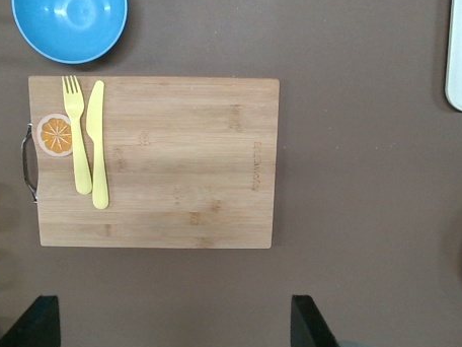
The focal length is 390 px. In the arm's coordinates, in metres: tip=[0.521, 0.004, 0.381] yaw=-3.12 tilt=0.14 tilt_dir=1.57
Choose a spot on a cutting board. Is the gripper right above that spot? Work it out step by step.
Cutting board: at (191, 141)
Going straight down, the gripper lands at: (193, 139)
Error right in the picture ≈ -0.003 m
Error up in the picture ≈ -0.003 m
Picture right, in the arm's axes = (cos(yaw), sin(yaw)) = (cos(-3.12), sin(-3.12)) = (-1.000, -0.022)
Picture up, in the arm's axes = (-sin(yaw), cos(yaw)) = (0.022, -1.000)
Move = error right × picture right + error up × picture up = -0.003 × (-1.000, -0.022) + (-0.003) × (0.022, -1.000) = (0.003, 0.003) m
New position = tip + move = (0.521, 0.004) + (0.003, 0.003) = (0.524, 0.007) m
Length of the move = √(0.003² + 0.003²) = 0.004 m
Lined up (within 0.02 m)? 0.004 < 0.02, so yes
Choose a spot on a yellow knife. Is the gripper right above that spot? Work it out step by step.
Yellow knife: at (94, 106)
Going straight down, the gripper lands at: (193, 139)
Error right in the picture ≈ -0.129 m
Error up in the picture ≈ 0.047 m
Picture right, in the arm's axes = (cos(yaw), sin(yaw)) = (cos(-3.12), sin(-3.12)) = (-1.000, -0.022)
Picture up, in the arm's axes = (-sin(yaw), cos(yaw)) = (0.022, -1.000)
Move = error right × picture right + error up × picture up = -0.129 × (-1.000, -0.022) + 0.047 × (0.022, -1.000) = (0.130, -0.044) m
New position = tip + move = (0.521, 0.004) + (0.130, -0.044) = (0.651, -0.040) m
Length of the move = √(0.130² + (-0.044)²) = 0.137 m
Lined up (within 0.02 m)? 0.137 ≥ 0.02, so no
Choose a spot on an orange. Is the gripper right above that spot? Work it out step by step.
Orange: at (54, 126)
Going straight down, the gripper lands at: (193, 139)
Error right in the picture ≈ -0.185 m
Error up in the picture ≈ 0.021 m
Picture right, in the arm's axes = (cos(yaw), sin(yaw)) = (cos(-3.12), sin(-3.12)) = (-1.000, -0.022)
Picture up, in the arm's axes = (-sin(yaw), cos(yaw)) = (0.022, -1.000)
Move = error right × picture right + error up × picture up = -0.185 × (-1.000, -0.022) + 0.021 × (0.022, -1.000) = (0.185, -0.017) m
New position = tip + move = (0.521, 0.004) + (0.185, -0.017) = (0.706, -0.013) m
Length of the move = √(0.185² + (-0.017)²) = 0.186 m
Lined up (within 0.02 m)? 0.186 ≥ 0.02, so no
